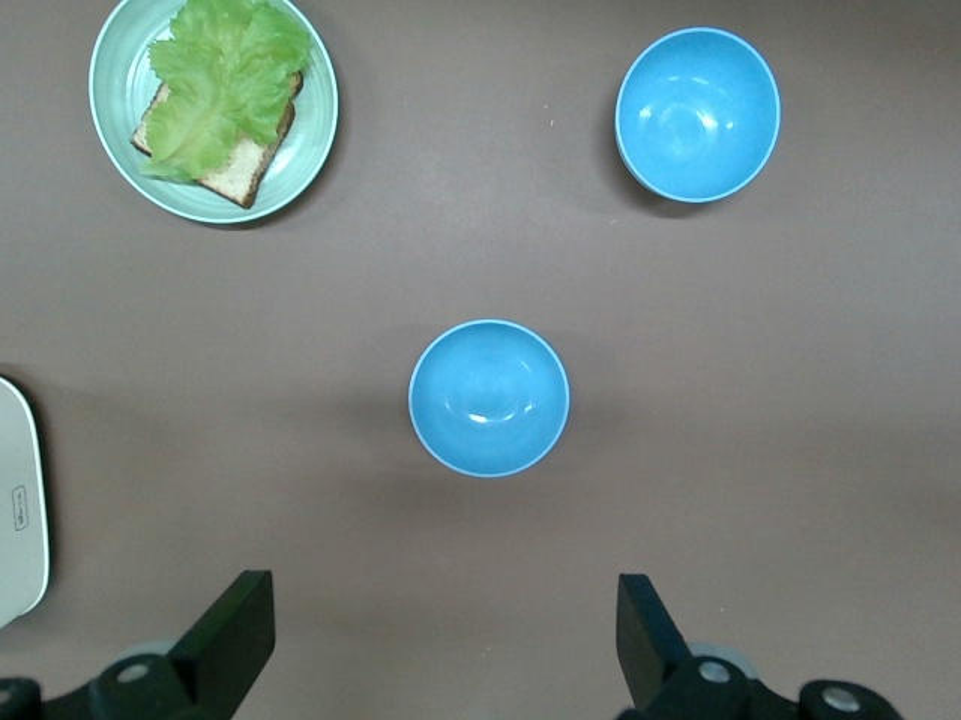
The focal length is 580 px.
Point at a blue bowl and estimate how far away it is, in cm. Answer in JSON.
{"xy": [698, 101], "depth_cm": 49.8}
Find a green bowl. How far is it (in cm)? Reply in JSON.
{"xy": [125, 83], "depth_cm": 48.1}
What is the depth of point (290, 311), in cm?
52.1
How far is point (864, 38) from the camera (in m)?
0.503
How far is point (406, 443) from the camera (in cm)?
54.2
